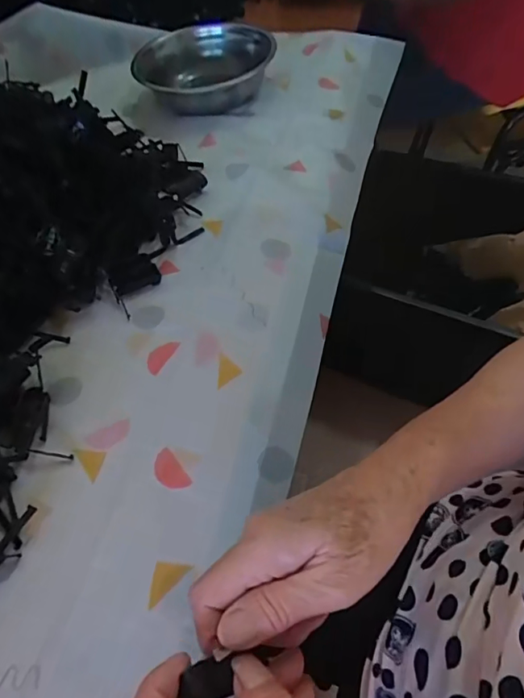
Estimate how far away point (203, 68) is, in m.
0.685
